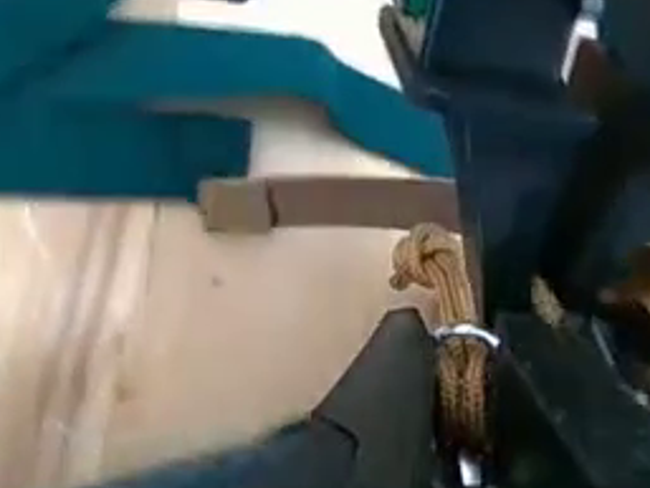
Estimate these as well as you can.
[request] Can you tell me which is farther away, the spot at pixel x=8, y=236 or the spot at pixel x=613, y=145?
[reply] the spot at pixel x=8, y=236
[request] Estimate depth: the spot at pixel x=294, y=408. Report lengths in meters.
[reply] 0.250 m
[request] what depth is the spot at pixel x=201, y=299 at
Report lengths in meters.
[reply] 0.241 m
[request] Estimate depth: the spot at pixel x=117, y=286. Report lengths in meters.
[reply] 0.230 m
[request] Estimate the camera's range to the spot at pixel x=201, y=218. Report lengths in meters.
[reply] 0.243 m
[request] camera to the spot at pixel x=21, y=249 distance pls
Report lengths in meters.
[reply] 0.218 m
